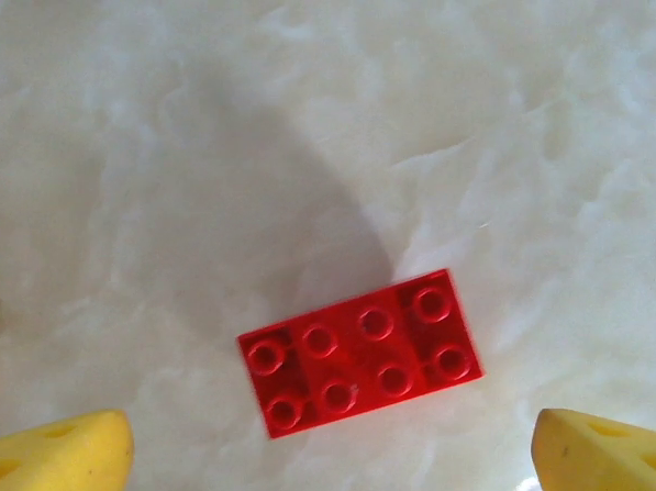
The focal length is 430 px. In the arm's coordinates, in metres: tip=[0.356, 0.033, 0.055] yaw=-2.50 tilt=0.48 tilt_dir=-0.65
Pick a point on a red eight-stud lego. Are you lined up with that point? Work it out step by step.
Red eight-stud lego: at (360, 354)
Going straight down, the gripper lands at: (345, 398)
Offset right in the image ≈ 0.005 m
Offset up in the image ≈ 0.011 m
Image right, in the arm's axes = (cos(yaw), sin(yaw)) = (cos(-2.50), sin(-2.50)) = (-0.801, -0.598)
Image up, in the arm's axes = (-sin(yaw), cos(yaw)) = (0.598, -0.801)
Move = offset right × image right + offset up × image up = 0.005 × (-0.801, -0.598) + 0.011 × (0.598, -0.801) = (0.003, -0.012) m
Target = tip + move = (0.356, 0.033) + (0.003, -0.012) = (0.359, 0.021) m
Length of the move = √(0.003² + (-0.012)²) = 0.012 m
Lined up (within 0.02 m)? 0.012 < 0.02, so yes
